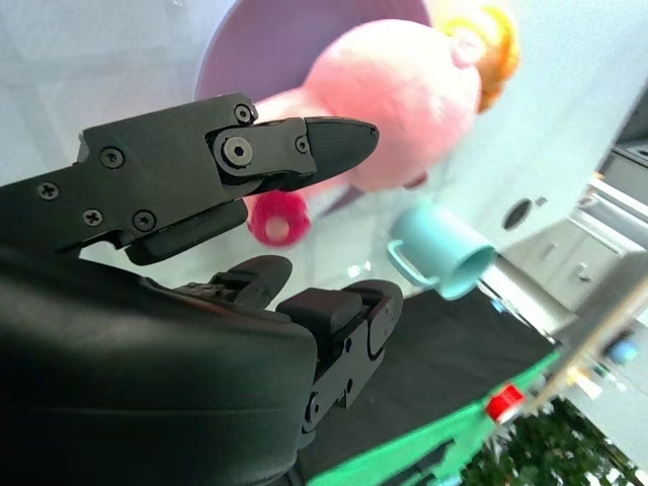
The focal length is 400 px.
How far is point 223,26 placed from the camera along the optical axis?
0.240 metres

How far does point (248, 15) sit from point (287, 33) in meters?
0.030

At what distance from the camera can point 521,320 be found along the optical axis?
1.087 metres

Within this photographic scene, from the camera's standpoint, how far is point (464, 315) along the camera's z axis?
1.026 m

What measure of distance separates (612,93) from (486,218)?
0.236m

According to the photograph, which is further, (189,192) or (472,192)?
(472,192)

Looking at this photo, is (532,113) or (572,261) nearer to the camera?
(532,113)

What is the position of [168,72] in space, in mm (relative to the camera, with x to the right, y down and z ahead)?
(-98, -107, 244)

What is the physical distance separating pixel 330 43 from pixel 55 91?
0.177 metres

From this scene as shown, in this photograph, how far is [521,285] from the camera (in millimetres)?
1845

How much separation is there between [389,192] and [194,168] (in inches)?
14.30

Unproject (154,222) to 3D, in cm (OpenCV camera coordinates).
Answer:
(-3.4, -0.5, 7.8)

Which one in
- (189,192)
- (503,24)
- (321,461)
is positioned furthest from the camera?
(321,461)

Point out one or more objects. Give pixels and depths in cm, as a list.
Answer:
- plate (274, 46): 26.6 cm
- doll (405, 96): 22.0 cm

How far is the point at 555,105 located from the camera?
0.494 metres

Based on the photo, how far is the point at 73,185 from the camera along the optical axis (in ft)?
0.221

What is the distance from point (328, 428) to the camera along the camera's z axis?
76.3 centimetres

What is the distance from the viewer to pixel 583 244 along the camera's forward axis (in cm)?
158.9
